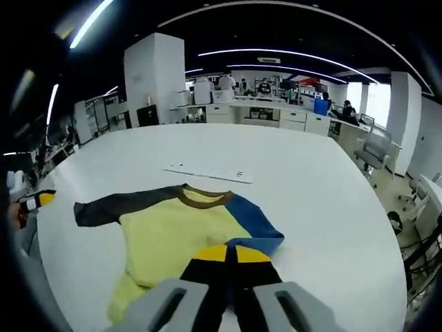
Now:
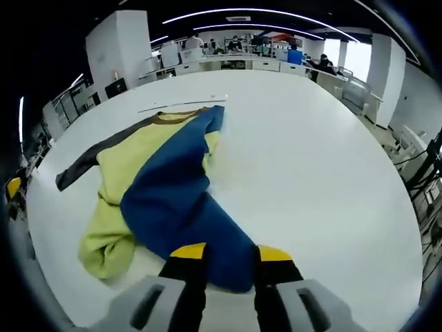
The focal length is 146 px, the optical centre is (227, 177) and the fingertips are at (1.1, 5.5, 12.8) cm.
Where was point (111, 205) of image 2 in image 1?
[140, 286]
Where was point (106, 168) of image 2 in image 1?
[131, 240]
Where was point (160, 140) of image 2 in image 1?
[185, 227]
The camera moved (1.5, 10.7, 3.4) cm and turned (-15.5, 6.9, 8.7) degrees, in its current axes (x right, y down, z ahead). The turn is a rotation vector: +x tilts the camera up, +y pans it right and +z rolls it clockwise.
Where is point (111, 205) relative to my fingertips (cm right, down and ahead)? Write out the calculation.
Same point in image 1: (140, 286)
Lens distortion: too large to triangulate
Estimated depth ≈ 13.3 cm
Right of the camera ≈ -14.0 cm
Down from the camera ≈ 3.3 cm
Offset = (right, down, depth) - fingertips = (-14.0, 3.3, 13.3) - (1.1, 5.5, 12.8) = (-15.1, -2.2, 0.5) cm
Is that point where the fingertips would close? no
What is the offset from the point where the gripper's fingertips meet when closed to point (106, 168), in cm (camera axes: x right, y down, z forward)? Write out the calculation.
Same point in image 1: (131, 240)
Lens distortion: too large to triangulate
Estimated depth ≈ 16.9 cm
Right of the camera ≈ -18.8 cm
Down from the camera ≈ -1.5 cm
Offset = (right, down, depth) - fingertips = (-18.8, -1.5, 16.9) - (1.1, 5.5, 12.8) = (-19.9, -7.0, 4.1) cm
Is that point where the fingertips would close? no
